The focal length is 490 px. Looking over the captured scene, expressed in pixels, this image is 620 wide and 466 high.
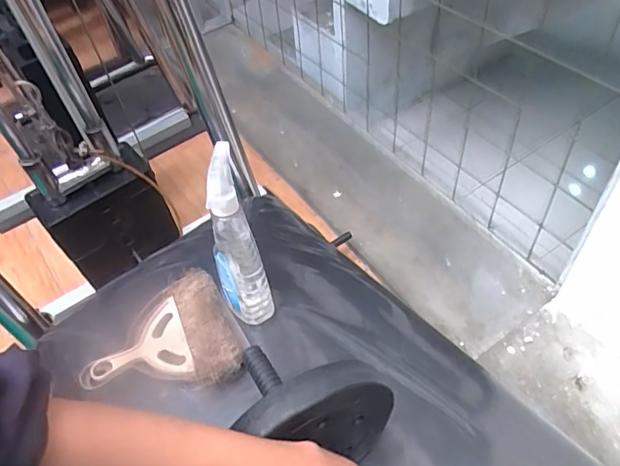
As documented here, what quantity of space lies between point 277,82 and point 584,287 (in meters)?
1.437

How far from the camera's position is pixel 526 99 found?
227.6cm

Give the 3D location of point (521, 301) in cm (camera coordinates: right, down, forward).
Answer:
(55.8, 18.1, 129.9)

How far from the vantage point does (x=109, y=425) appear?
1.009 ft

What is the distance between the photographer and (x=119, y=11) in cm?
231.2

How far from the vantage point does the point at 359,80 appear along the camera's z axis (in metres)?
1.824

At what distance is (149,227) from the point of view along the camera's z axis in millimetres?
1008

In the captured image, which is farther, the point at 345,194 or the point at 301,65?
the point at 301,65

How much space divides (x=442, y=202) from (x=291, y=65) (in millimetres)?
991

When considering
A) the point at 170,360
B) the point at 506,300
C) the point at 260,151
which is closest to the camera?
the point at 170,360

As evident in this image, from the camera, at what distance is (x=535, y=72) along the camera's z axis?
7.083 ft

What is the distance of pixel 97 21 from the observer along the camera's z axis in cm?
254.8

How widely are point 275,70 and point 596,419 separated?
1.705 meters

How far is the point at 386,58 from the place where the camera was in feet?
6.192

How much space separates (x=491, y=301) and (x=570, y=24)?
104.1 centimetres

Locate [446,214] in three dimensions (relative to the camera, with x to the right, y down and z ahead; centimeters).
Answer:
(40.8, -5.4, 146.8)

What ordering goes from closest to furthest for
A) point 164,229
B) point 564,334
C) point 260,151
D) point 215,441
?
point 215,441 < point 164,229 < point 564,334 < point 260,151

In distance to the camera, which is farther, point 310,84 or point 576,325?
point 310,84

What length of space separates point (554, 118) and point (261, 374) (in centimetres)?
222.6

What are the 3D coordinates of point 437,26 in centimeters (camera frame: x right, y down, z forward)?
(47.0, -76.1, 180.6)

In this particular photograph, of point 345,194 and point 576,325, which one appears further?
point 345,194

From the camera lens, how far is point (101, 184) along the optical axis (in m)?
0.935

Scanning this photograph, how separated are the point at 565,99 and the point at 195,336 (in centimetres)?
217.1
